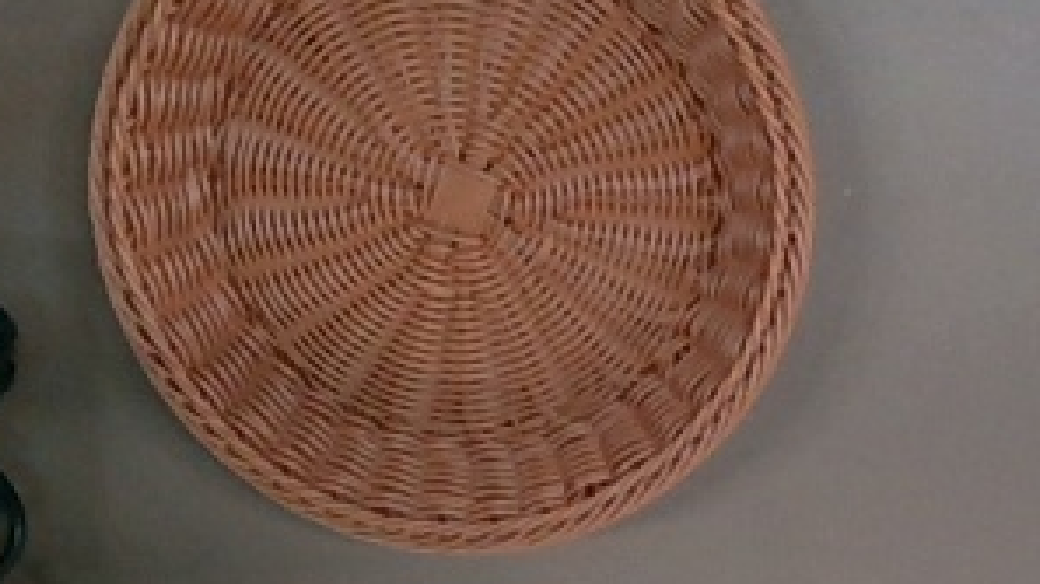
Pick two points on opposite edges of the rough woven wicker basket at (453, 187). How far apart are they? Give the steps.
True span ≈ 28.9 cm
Opposite edges: (92, 188), (810, 188)
Span in pixels = 810 − 92 = 718 px
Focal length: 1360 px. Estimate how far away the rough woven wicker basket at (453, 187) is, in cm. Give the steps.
Distance from the camera = focal length × true span ÷ span in pixels = 1360 × 28.9 ÷ 718 = 54.7 cm
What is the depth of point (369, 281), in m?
0.598
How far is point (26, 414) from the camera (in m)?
0.627
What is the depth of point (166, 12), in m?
0.528
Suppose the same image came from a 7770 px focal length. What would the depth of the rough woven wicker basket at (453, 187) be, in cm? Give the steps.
Distance from the camera = focal length × true span ÷ span in pixels = 7770 × 28.9 ÷ 718 = 312.7 cm
